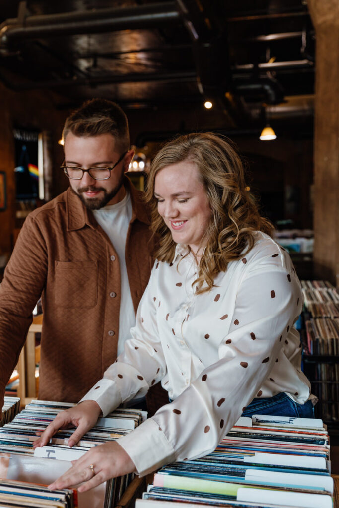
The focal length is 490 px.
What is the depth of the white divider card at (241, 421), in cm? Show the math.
Edges: (233, 425), (251, 426)
Real size ≈ 4.7 cm
Apparent size = √((251 - 233)² + (426 - 425)²) = 18 px
Depth = focal length × real size / apparent size = 490 × 4.7 / 18 = 127.9 cm
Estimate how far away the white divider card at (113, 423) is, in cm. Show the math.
Edges: (97, 421), (135, 424)
Real size ≈ 10.1 cm
Apparent size = √((135 - 97)² + (424 - 421)²) = 38 px
Depth = focal length × real size / apparent size = 490 × 10.1 / 38 = 130.2 cm
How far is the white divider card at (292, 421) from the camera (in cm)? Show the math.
Edges: (252, 419), (323, 424)
Real size ≈ 18.5 cm
Apparent size = √((323 - 252)² + (424 - 419)²) = 71 px
Depth = focal length × real size / apparent size = 490 × 18.5 / 71 = 127.7 cm
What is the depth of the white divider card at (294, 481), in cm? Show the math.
Edges: (245, 475), (333, 485)
Real size ≈ 17.7 cm
Apparent size = √((333 - 245)² + (485 - 475)²) = 89 px
Depth = focal length × real size / apparent size = 490 × 17.7 / 89 = 97.4 cm
